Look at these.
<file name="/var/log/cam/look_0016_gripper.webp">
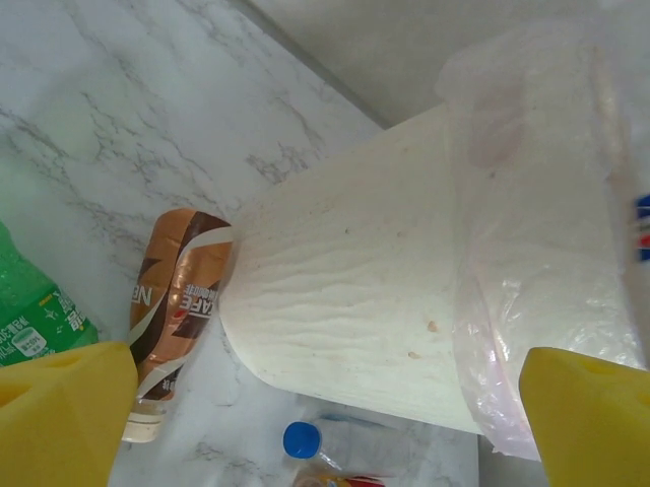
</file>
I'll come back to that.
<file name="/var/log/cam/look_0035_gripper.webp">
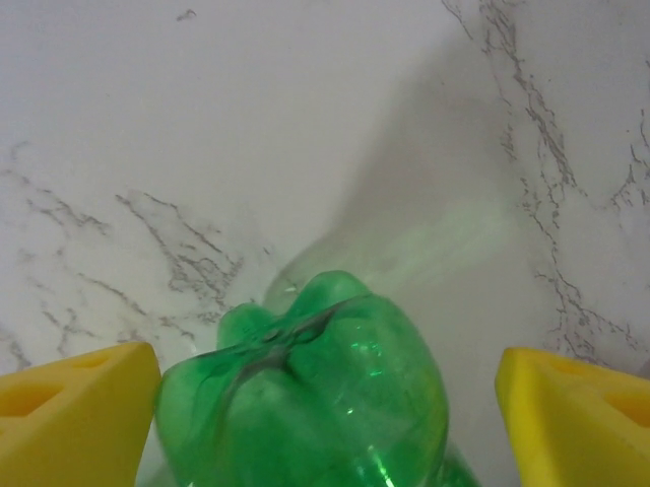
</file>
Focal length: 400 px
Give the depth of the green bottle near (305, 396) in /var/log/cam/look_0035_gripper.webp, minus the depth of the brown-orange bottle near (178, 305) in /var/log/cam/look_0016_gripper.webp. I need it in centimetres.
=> -19.8 centimetres
